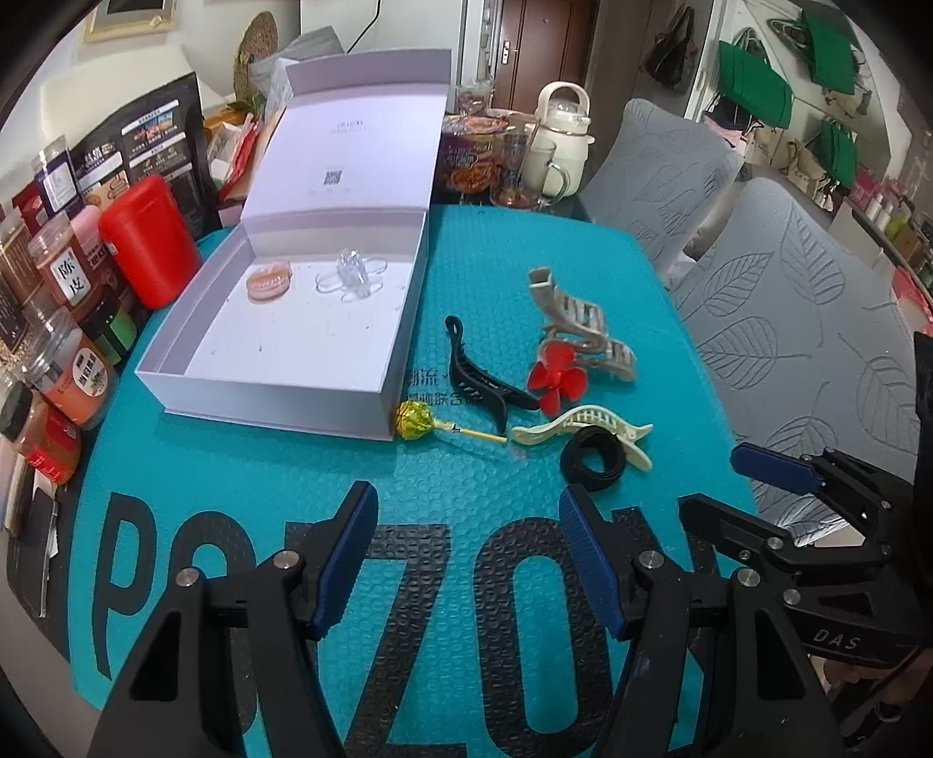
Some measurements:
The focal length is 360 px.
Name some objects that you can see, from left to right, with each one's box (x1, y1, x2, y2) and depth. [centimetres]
white cardboard box: [136, 50, 450, 440]; 31.9 cm
pink oval object: [246, 263, 292, 301]; 31.3 cm
clear plastic hair clip: [315, 249, 388, 301]; 32.2 cm
yellow lollipop: [395, 401, 507, 444]; 23.3 cm
black hair clip: [445, 315, 539, 434]; 25.6 cm
red propeller: [527, 342, 588, 417]; 26.0 cm
white thermos jug: [535, 81, 594, 196]; 39.5 cm
black ring: [560, 426, 626, 492]; 23.7 cm

